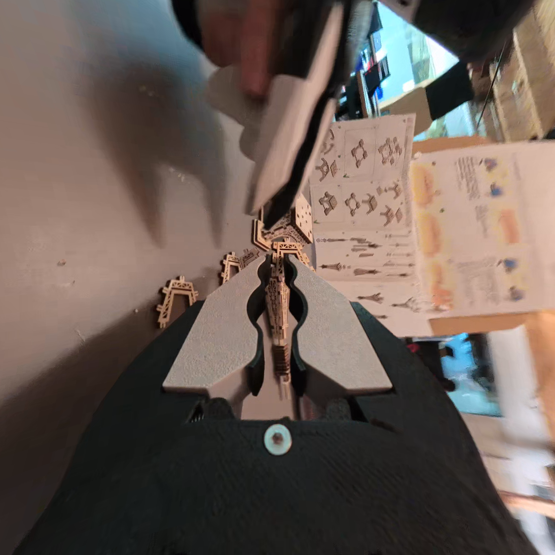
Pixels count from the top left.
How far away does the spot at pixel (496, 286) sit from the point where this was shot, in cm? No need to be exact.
38 centimetres
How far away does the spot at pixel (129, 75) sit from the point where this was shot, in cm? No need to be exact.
14 centimetres
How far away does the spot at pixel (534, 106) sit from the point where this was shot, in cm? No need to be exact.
406 centimetres
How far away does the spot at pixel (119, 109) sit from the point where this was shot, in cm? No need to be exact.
13 centimetres
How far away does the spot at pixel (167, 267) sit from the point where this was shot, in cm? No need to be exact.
14 centimetres
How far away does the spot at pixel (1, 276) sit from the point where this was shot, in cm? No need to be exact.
8 centimetres
